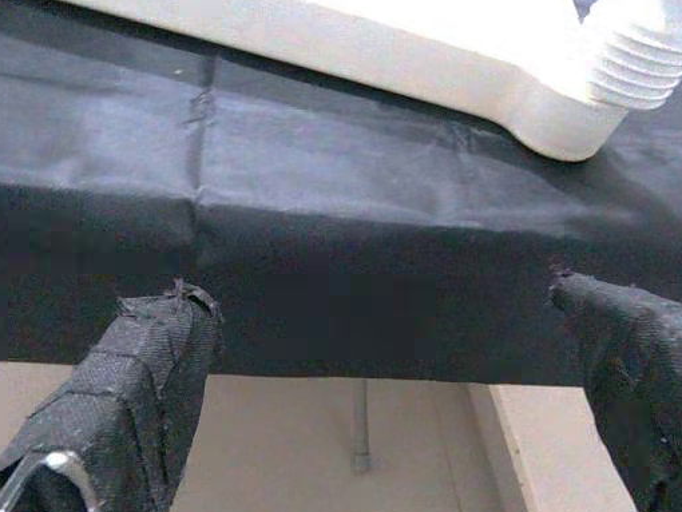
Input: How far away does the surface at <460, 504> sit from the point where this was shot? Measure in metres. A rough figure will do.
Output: It's about 0.86 metres away.
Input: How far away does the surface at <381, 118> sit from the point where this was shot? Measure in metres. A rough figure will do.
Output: It's about 0.27 metres away.
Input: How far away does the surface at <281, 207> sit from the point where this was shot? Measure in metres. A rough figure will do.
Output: It's about 0.22 metres away.
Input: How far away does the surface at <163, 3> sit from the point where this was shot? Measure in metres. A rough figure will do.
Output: It's about 0.27 metres away.
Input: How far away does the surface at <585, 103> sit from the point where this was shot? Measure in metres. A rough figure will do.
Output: It's about 0.25 metres away.
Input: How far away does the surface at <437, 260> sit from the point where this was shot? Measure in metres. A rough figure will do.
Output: It's about 0.23 metres away.
